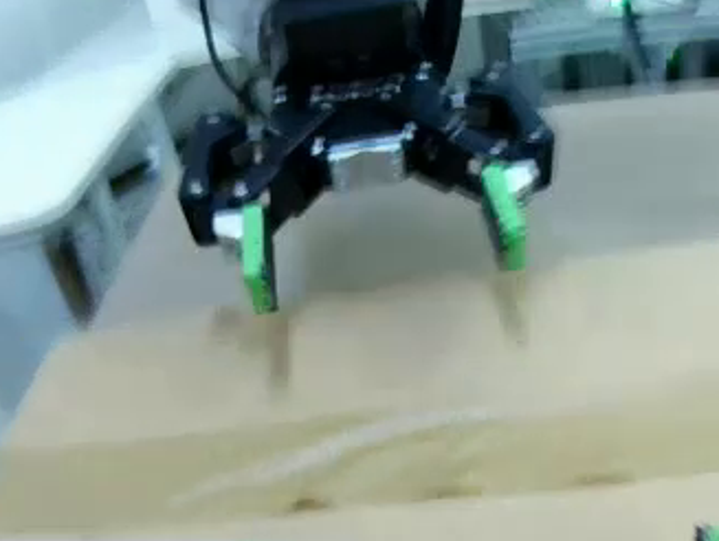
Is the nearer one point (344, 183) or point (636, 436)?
point (636, 436)

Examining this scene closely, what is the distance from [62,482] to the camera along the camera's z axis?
0.283m

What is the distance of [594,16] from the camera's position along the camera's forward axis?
1515 millimetres

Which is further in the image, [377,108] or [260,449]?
[377,108]

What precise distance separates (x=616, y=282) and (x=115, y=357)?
0.221 m

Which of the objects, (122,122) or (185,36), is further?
(185,36)

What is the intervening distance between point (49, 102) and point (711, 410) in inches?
46.34

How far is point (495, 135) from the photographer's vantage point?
1.027 feet

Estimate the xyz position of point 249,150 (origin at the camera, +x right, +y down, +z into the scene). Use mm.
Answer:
(-47, -52, 339)

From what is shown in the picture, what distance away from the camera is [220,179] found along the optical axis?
0.324 meters

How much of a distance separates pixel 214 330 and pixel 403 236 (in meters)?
0.268

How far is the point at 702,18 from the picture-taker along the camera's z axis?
1481mm

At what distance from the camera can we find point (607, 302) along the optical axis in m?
0.307

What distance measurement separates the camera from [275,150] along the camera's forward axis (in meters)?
0.319

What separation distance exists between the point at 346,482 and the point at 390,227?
369 mm

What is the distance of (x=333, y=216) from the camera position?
0.647 meters

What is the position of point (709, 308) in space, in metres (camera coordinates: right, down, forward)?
(0.135, 0.014, 0.289)

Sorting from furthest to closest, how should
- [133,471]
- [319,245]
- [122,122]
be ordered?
[122,122] → [319,245] → [133,471]

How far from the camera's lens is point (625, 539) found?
210mm

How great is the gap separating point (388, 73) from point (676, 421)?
0.638 feet

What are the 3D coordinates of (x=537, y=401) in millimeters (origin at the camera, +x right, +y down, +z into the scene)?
(62, 45, 269)

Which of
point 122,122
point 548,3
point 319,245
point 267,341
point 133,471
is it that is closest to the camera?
point 133,471

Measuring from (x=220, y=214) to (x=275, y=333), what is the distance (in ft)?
0.199
